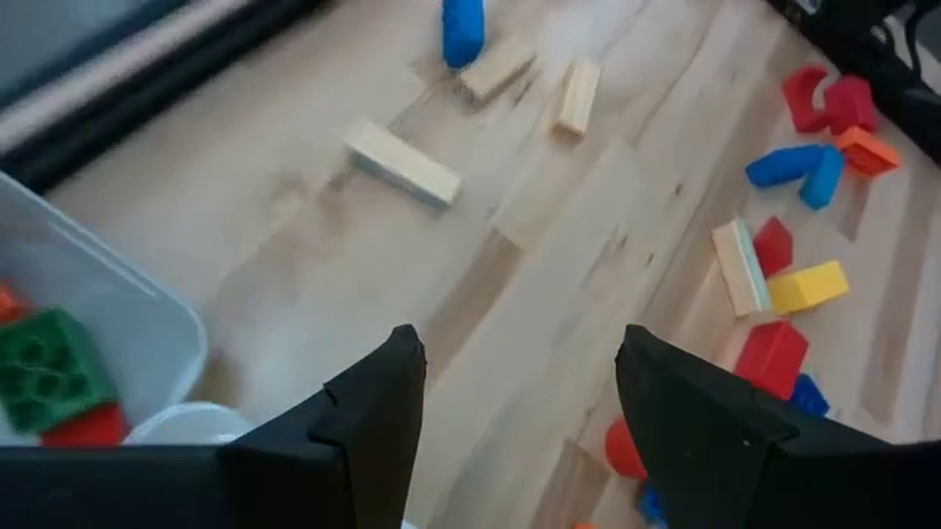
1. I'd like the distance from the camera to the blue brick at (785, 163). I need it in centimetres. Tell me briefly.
Depth: 43.0 cm.
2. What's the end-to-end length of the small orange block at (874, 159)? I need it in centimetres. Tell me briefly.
6.3 cm, roughly.
